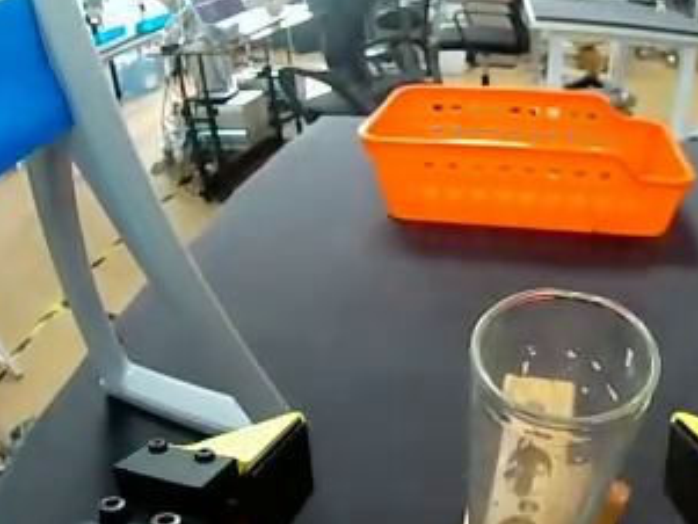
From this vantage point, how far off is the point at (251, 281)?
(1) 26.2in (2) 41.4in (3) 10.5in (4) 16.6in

(4) 16.6in

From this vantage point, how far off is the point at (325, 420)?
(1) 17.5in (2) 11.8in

(2) 11.8in

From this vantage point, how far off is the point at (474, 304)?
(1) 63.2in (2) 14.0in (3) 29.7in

(2) 14.0in

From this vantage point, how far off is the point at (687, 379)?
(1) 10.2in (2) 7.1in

(1) 10.2in

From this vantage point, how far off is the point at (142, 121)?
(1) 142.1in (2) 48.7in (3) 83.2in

(1) 142.1in

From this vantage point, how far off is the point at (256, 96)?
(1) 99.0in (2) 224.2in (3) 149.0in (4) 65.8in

(1) 99.0in

